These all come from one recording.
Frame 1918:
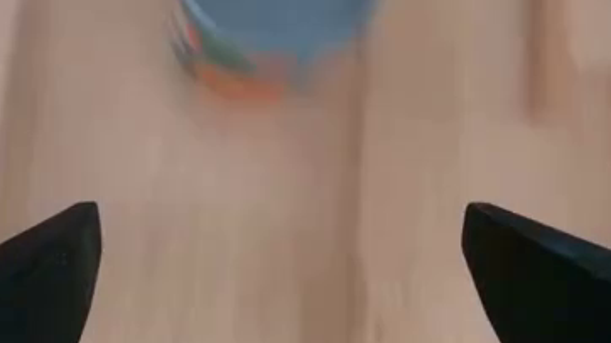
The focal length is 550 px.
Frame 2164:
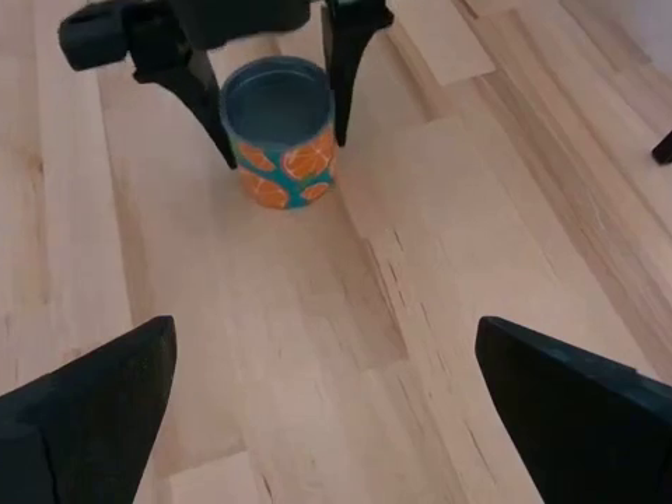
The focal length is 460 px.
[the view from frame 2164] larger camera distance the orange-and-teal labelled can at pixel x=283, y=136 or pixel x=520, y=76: Pixel x=520, y=76
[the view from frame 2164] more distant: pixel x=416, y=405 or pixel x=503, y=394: Pixel x=416, y=405
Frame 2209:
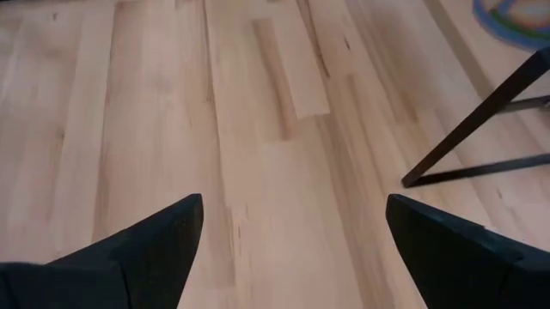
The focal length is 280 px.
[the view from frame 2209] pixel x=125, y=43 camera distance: 15.4 inches
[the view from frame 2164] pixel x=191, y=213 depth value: 10.9 inches
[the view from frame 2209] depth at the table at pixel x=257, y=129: 12.8 inches
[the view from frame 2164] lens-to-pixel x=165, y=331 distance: 3.7 inches
